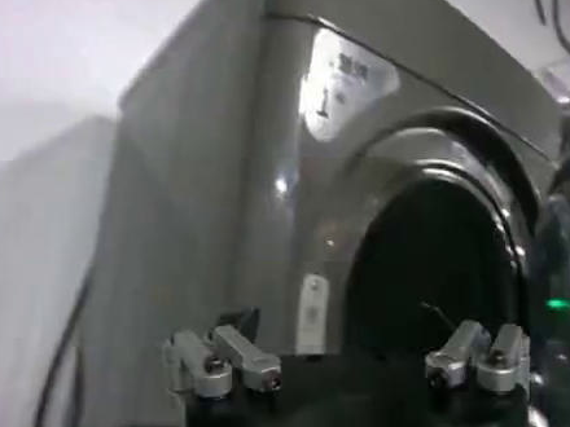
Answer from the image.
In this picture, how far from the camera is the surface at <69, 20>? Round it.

about 111 centimeters

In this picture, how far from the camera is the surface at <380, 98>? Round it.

about 49 centimeters

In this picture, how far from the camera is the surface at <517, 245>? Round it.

about 66 centimeters

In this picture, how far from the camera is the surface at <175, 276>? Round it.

about 55 centimeters

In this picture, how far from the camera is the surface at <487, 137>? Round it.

about 62 centimeters

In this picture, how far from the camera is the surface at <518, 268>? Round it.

about 65 centimeters

